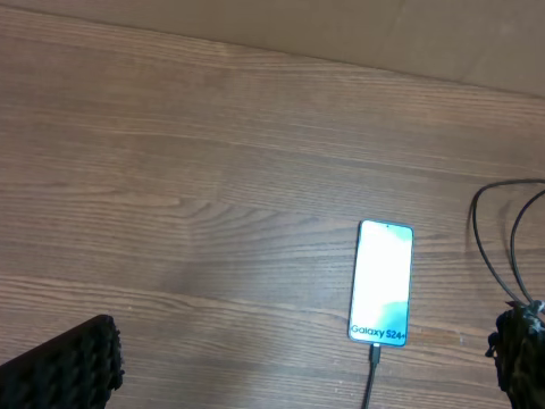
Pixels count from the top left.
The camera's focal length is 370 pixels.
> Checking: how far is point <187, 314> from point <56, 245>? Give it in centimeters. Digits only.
18.6
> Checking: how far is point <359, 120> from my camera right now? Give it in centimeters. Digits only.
54.9
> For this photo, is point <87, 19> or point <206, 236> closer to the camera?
point <206, 236>
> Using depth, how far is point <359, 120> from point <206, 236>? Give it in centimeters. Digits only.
28.1
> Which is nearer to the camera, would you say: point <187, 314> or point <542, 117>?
point <187, 314>
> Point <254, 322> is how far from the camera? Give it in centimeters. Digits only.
46.4
